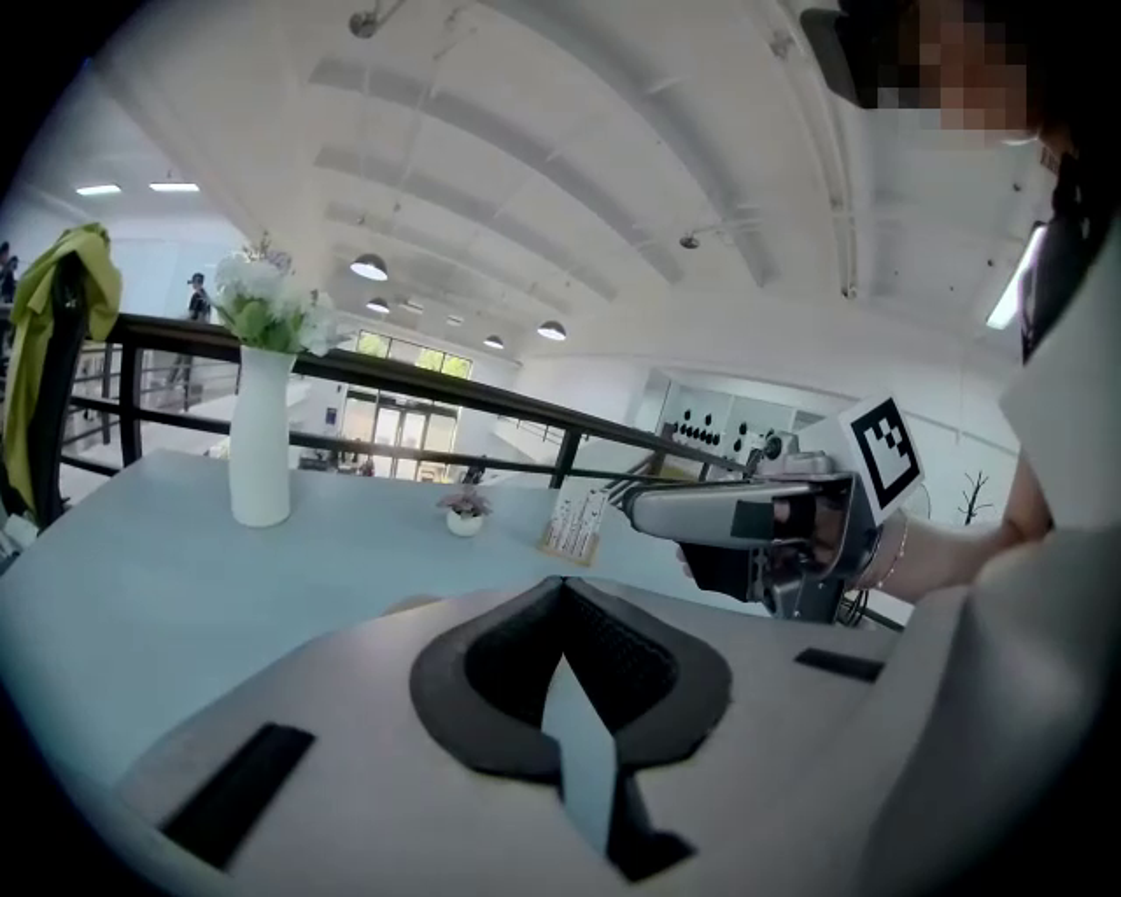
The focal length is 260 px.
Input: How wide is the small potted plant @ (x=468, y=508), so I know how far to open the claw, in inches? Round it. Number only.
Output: 3
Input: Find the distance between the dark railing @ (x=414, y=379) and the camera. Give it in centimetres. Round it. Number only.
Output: 60
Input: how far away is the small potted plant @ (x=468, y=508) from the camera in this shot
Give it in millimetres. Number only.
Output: 406
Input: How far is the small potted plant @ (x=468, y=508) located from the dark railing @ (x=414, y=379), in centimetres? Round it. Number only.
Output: 40
